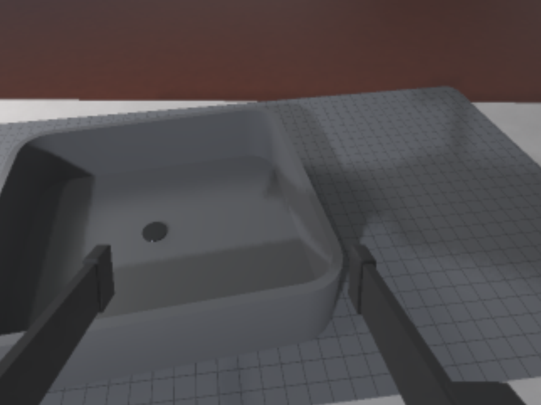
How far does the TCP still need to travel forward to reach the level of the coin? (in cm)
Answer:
15.0 centimeters.
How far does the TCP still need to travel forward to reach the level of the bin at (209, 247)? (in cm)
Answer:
13.8 centimeters.
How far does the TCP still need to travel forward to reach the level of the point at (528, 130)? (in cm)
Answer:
27.7 centimeters.
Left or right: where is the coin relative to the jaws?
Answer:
Left.
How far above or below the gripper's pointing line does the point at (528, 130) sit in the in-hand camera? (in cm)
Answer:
2.4 centimeters up.
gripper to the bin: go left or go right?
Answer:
Left.
